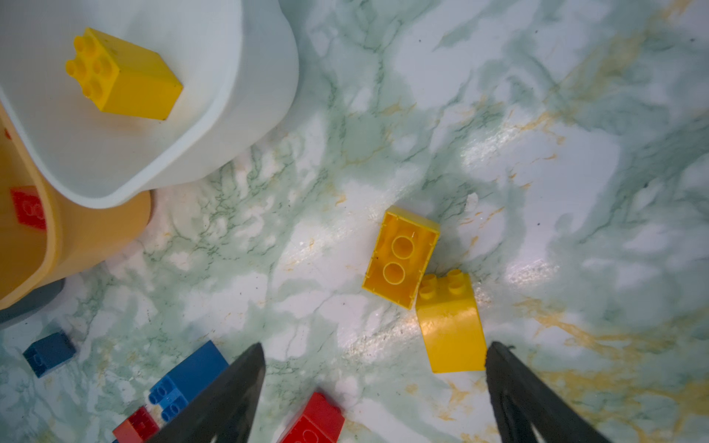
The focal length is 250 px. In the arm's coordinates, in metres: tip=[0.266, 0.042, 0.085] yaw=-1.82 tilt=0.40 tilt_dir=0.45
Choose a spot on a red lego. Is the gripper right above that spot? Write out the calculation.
Red lego: pixel (321, 420)
Where the gripper would land: (395, 292)
Offset right in the picture ≈ -0.056 m
Offset up in the picture ≈ -0.105 m
Picture right, in the arm's axes = (cos(yaw), sin(yaw)) = (cos(-1.82), sin(-1.82)) = (-0.247, -0.969)
Picture up, in the arm's axes = (-sin(yaw), cos(yaw)) = (0.969, -0.247)
Move = offset right * picture right + offset up * picture up = -0.056 * (-0.247, -0.969) + (-0.105) * (0.969, -0.247) = (-0.088, 0.080) m
New position = tip + move = (0.266, 0.042) + (-0.088, 0.080) = (0.178, 0.122) m
Distance to move = sqrt((-0.088)^2 + 0.080^2) = 0.119 m
Lined up (within 0.02 m)? 0.119 >= 0.02, so no
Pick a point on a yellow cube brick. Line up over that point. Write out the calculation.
Yellow cube brick: pixel (124, 76)
Where the gripper would land: (395, 292)
Offset right in the picture ≈ -0.161 m
Offset up in the picture ≈ 0.118 m
Picture right, in the arm's axes = (cos(yaw), sin(yaw)) = (cos(-1.82), sin(-1.82)) = (-0.247, -0.969)
Picture up, in the arm's axes = (-sin(yaw), cos(yaw)) = (0.969, -0.247)
Move = offset right * picture right + offset up * picture up = -0.161 * (-0.247, -0.969) + 0.118 * (0.969, -0.247) = (0.154, 0.127) m
New position = tip + move = (0.266, 0.042) + (0.154, 0.127) = (0.420, 0.169) m
Distance to move = sqrt(0.154^2 + 0.127^2) = 0.200 m
Lined up already (within 0.02 m)? 0.200 >= 0.02, so no
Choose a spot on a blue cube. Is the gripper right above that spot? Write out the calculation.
Blue cube: pixel (208, 356)
Where the gripper would land: (395, 292)
Offset right in the picture ≈ -0.168 m
Offset up in the picture ≈ -0.083 m
Picture right, in the arm's axes = (cos(yaw), sin(yaw)) = (cos(-1.82), sin(-1.82)) = (-0.247, -0.969)
Picture up, in the arm's axes = (-sin(yaw), cos(yaw)) = (0.969, -0.247)
Move = offset right * picture right + offset up * picture up = -0.168 * (-0.247, -0.969) + (-0.083) * (0.969, -0.247) = (-0.039, 0.183) m
New position = tip + move = (0.266, 0.042) + (-0.039, 0.183) = (0.227, 0.225) m
Distance to move = sqrt((-0.039)^2 + 0.183^2) = 0.187 m
Lined up (within 0.02 m)? 0.187 >= 0.02, so no
